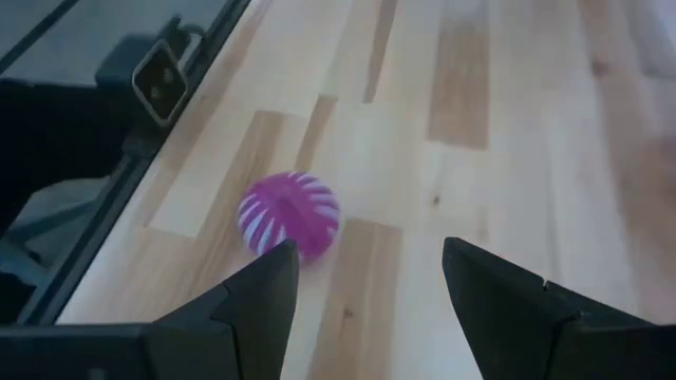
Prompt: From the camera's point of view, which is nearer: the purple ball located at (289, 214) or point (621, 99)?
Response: That's the purple ball located at (289, 214).

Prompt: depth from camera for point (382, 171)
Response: 24.0 centimetres, roughly.

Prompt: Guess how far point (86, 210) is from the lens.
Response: Roughly 21.8 centimetres.

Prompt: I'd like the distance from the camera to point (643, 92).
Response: Depth: 28.5 centimetres.

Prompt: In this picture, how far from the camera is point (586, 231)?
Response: Its depth is about 22.0 centimetres.

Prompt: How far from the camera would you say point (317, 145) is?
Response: Maybe 25.1 centimetres.

